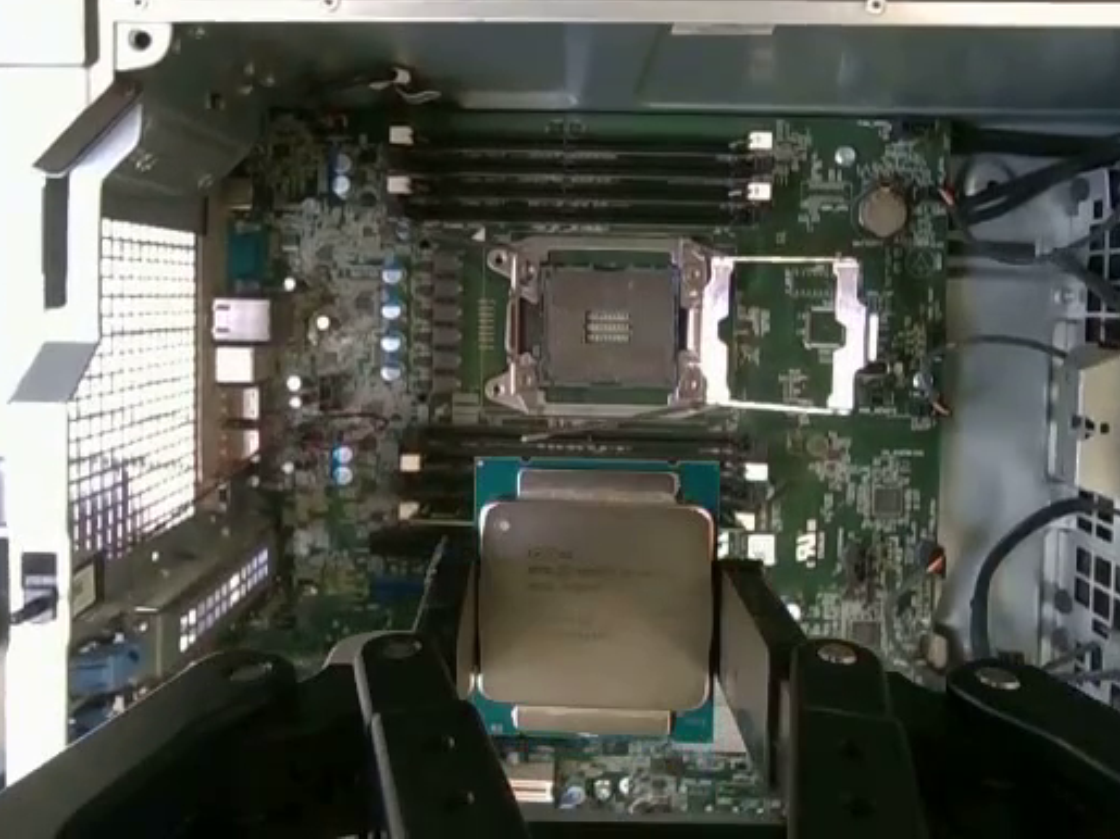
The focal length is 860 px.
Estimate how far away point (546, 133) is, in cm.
36.7
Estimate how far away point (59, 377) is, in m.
0.230
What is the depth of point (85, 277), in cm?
24.1
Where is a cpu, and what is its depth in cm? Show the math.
Pixel: (596, 598)
Opposite edges: (586, 732), (594, 463)
Apparent size = √((594 − 586)² + (732 − 463)²) = 269 px
Actual size ≈ 5.0 cm
Depth = focal length × actual size ÷ apparent size = 860 × 5.0 ÷ 269 = 16.0 cm
